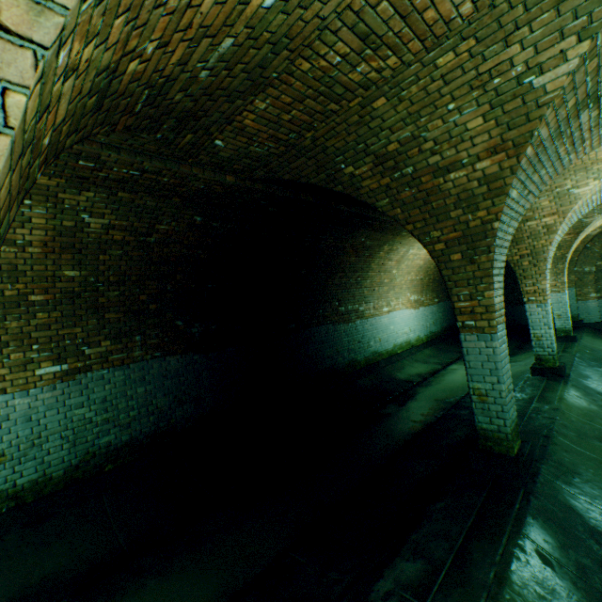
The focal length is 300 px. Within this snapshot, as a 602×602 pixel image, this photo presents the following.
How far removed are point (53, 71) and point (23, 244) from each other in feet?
14.6

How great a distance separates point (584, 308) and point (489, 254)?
15.0 metres

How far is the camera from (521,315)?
1609cm

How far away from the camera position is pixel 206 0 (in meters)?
1.44

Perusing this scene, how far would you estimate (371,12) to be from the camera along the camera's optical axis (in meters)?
2.06

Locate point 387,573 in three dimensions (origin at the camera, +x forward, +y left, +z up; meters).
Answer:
(2.68, -0.77, -2.43)

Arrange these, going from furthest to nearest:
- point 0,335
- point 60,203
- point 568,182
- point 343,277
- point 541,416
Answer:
point 343,277, point 568,182, point 541,416, point 0,335, point 60,203

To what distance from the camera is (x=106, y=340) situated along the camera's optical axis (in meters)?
5.11

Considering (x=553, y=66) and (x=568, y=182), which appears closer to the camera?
(x=553, y=66)

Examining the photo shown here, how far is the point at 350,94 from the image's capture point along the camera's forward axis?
2.83m

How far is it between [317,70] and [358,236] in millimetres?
6074

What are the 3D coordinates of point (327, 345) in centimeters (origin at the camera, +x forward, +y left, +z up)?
(910, -81, -135)

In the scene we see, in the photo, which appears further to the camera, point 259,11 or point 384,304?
point 384,304

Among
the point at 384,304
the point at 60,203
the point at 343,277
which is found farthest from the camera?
the point at 384,304

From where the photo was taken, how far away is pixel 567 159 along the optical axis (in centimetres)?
396

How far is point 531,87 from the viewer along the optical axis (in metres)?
2.60

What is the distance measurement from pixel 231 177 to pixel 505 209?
3432 mm

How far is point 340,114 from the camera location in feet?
10.2

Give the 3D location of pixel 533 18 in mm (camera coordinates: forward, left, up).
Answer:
(2186, -1690, 2052)

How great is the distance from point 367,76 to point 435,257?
2.41 m

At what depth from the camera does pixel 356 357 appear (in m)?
10.0

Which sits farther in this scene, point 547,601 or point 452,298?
point 452,298

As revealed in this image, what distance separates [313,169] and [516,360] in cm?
1058
